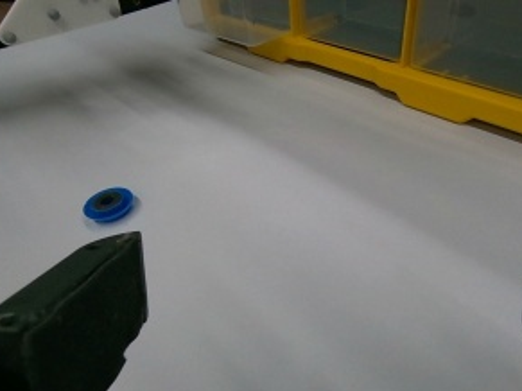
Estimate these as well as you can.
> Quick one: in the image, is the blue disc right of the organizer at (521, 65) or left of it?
left
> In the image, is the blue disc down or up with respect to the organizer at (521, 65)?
down
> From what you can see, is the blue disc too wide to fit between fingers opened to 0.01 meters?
yes
